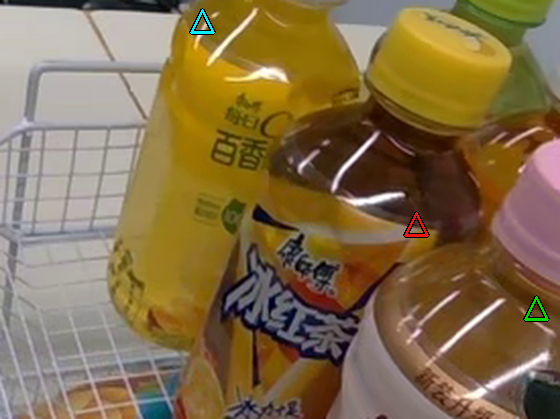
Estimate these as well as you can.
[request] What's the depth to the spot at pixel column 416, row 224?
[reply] It's 21.2 centimetres away.
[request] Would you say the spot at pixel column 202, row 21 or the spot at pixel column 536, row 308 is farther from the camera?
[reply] It would be the spot at pixel column 202, row 21.
